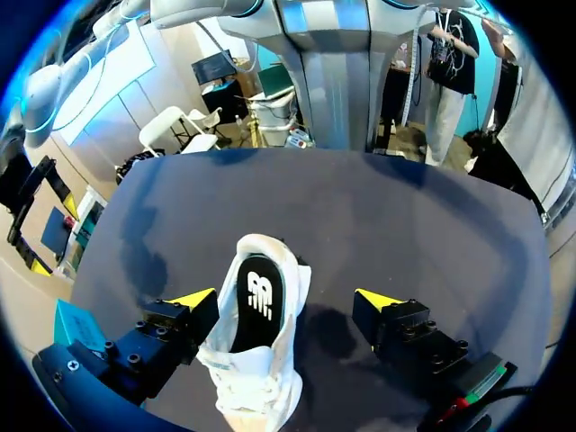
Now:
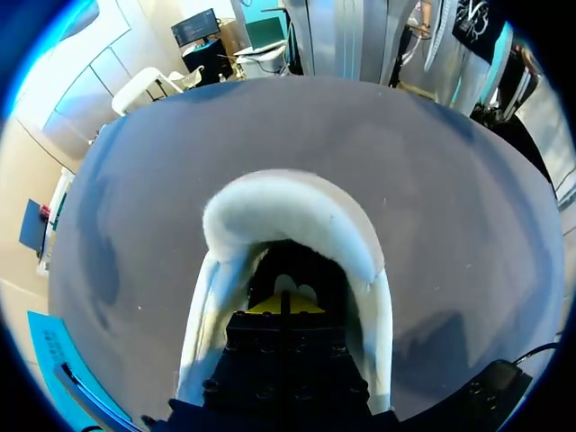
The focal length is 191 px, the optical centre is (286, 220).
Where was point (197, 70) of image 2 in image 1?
[216, 112]
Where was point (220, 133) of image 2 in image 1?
[238, 194]
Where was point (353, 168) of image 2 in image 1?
[314, 221]
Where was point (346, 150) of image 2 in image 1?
[312, 209]
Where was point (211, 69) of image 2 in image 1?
[229, 110]
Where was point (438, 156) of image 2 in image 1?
[380, 206]
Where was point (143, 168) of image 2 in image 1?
[184, 210]
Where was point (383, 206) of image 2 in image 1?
[328, 243]
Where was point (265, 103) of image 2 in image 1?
[267, 173]
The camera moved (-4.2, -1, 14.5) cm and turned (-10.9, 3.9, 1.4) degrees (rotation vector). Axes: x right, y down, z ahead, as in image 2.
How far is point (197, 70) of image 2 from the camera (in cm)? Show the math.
Match in image 1: (216, 112)
Lens distortion: too large to triangulate
Depth ≈ 111.3 cm
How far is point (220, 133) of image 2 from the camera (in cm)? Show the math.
Match in image 1: (238, 194)
Lens distortion: too large to triangulate
Depth ≈ 22.6 cm
